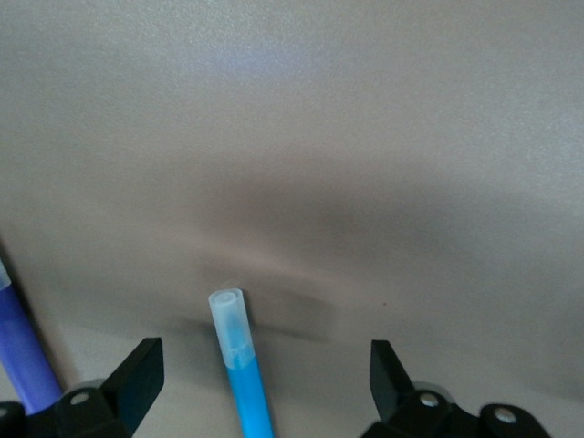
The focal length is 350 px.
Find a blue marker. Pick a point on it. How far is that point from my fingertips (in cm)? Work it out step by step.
Where the fingertips would meet: at (270, 349), depth ≈ 16.4 cm
Blue marker: at (242, 374), depth ≈ 16.8 cm
Ahead = object depth − fingertip depth = 16.8 − 16.4 = 0.4 cm
Right of the fingertips ≈ -1.4 cm
Down from the fingertips ≈ 1.4 cm
Distance = √(ahead² + right² + down²) = √(0.4² + (-1.4)² + 1.4²) = 2.0 cm
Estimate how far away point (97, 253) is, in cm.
16.1
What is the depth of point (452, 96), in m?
0.141
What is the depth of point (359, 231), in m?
0.158
